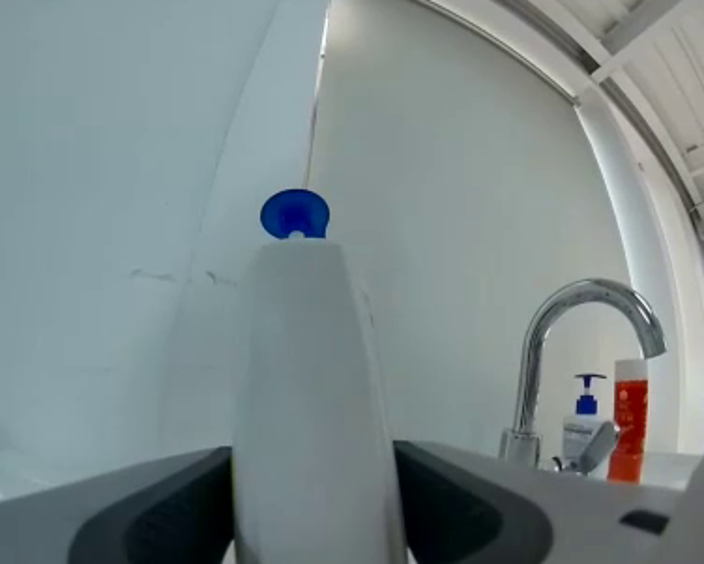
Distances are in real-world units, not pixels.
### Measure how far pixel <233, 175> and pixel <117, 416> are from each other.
10.2 inches

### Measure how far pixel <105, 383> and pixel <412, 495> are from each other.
9.8 inches

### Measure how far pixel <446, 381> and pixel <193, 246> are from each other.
17.9 inches

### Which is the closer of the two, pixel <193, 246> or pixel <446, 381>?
Pixel <193, 246>

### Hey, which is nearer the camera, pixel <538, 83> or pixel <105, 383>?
Pixel <105, 383>

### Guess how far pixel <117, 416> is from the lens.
6.8 inches

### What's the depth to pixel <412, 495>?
3.4 inches

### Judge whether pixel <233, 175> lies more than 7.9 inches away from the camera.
Yep

